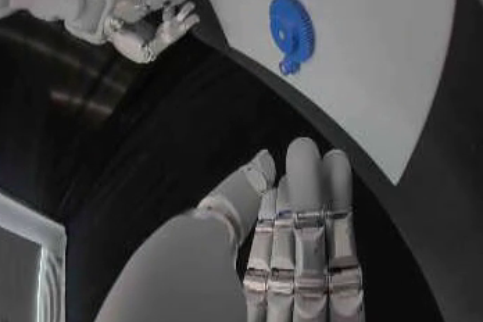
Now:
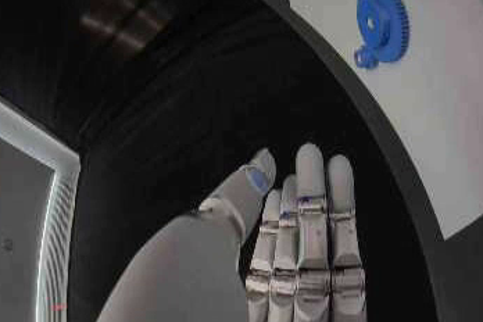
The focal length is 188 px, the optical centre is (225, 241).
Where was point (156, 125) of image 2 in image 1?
[132, 184]
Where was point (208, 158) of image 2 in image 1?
[185, 203]
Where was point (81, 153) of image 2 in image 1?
[65, 224]
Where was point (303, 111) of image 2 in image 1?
[264, 135]
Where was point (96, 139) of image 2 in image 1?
[78, 208]
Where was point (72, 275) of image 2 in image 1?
out of view
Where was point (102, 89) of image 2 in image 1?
[78, 159]
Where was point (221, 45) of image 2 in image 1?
[182, 95]
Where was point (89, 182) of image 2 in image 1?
[76, 251]
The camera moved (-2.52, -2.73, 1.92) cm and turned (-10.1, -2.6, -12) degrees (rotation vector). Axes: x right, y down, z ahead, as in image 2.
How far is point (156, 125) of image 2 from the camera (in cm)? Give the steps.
In image 1: (132, 184)
Lens distortion: too large to triangulate
Estimated depth ~ 97.9 cm
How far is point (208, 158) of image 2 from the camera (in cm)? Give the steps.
In image 1: (185, 203)
Lens distortion: too large to triangulate
Estimated depth ~ 78.4 cm
